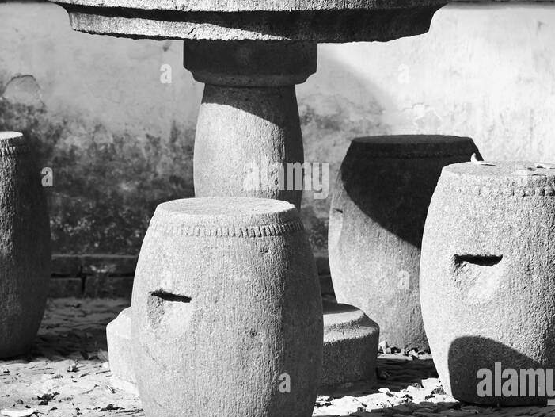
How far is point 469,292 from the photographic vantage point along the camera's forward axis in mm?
5359

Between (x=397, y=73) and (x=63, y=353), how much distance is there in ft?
7.01

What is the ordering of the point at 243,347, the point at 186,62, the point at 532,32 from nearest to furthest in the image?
the point at 243,347 < the point at 186,62 < the point at 532,32

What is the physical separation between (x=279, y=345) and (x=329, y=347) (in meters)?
0.90

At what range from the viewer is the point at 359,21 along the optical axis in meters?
5.26

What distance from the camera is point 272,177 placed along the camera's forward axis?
568 cm

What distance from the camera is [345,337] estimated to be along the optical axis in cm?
566

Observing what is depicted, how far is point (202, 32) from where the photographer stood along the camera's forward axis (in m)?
5.18

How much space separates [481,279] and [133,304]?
123 cm

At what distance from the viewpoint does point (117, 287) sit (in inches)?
288

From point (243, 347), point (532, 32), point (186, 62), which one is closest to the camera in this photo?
point (243, 347)

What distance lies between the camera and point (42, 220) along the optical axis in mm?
6153

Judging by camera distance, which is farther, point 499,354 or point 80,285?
point 80,285

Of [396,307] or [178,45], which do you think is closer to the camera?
[396,307]

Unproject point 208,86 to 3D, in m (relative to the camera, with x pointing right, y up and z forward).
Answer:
(-0.25, 0.44, 5.78)

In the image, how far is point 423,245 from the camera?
5.55m

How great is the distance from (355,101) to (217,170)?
1.77m

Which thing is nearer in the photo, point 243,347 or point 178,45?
point 243,347

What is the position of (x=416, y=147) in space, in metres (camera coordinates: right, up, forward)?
(0.55, 0.24, 6.19)

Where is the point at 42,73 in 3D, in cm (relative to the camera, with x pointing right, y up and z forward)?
(-109, 62, 732)

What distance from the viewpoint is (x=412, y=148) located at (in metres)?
6.18

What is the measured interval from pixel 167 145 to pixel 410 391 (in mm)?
2231

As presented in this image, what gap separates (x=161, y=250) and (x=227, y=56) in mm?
1094
